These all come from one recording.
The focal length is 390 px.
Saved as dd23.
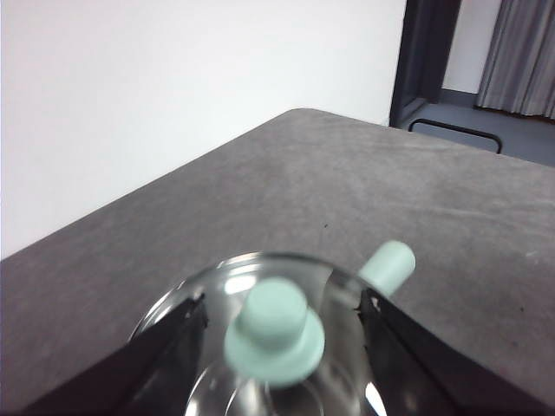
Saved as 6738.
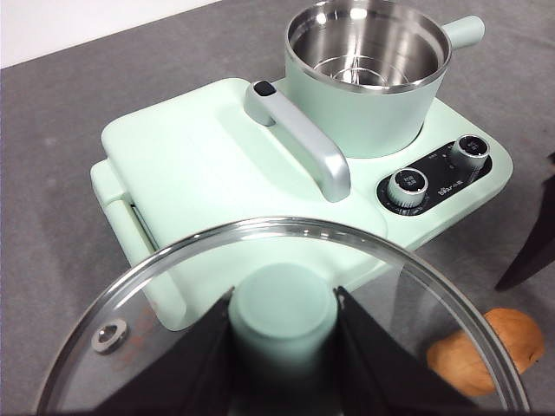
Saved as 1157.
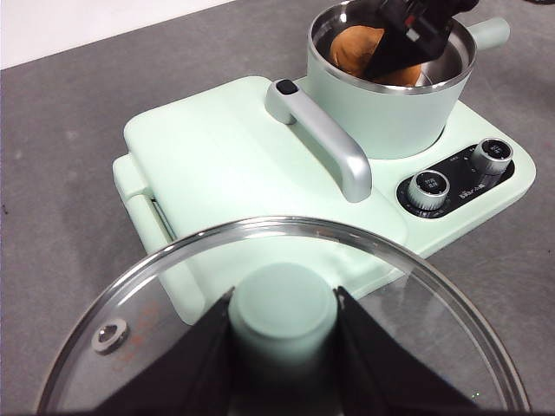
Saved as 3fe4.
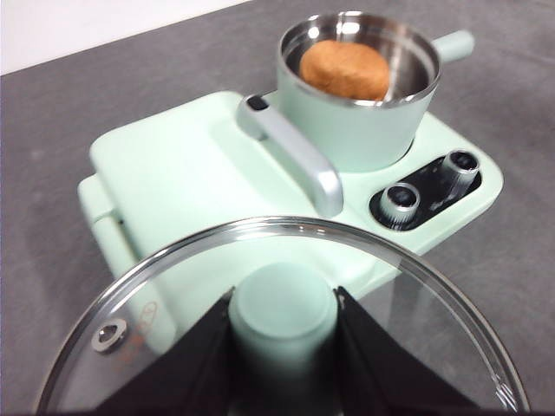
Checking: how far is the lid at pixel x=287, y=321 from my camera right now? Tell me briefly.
9.8 cm, roughly.

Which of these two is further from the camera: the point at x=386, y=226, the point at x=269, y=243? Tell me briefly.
The point at x=386, y=226 is the farther one.

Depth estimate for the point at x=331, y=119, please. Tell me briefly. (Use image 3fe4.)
Approximately 34.9 cm.

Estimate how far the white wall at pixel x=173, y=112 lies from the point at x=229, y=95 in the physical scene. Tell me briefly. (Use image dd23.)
Somewhere around 12.9 cm.

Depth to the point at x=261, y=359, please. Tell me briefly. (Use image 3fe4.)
9.8 cm from the camera.

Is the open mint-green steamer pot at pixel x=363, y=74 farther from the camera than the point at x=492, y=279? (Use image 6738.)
yep

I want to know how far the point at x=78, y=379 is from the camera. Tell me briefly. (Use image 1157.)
It's 13.7 cm away.

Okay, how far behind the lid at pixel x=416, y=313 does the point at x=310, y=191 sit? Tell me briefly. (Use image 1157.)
16.7 cm farther.

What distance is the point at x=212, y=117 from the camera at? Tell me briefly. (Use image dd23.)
Roughly 69.9 cm from the viewpoint.

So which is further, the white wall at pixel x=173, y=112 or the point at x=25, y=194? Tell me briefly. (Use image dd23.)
I'd go with the white wall at pixel x=173, y=112.

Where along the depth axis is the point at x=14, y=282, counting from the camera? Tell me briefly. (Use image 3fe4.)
About 37.7 cm.

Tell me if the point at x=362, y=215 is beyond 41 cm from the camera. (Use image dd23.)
yep

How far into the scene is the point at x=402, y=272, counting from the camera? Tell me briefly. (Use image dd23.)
The point at x=402, y=272 sits about 30.7 cm away.

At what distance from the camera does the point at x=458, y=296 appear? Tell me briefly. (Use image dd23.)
It's 43.5 cm away.

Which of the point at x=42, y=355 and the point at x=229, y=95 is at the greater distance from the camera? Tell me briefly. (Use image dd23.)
The point at x=229, y=95 is further.

